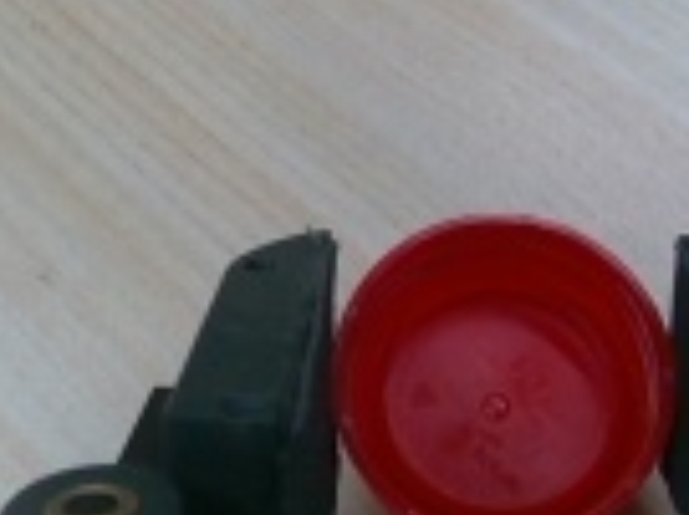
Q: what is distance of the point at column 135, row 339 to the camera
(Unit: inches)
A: 5.2
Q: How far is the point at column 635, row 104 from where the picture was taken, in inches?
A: 5.4
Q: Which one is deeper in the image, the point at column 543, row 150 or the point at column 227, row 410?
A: point at column 543, row 150
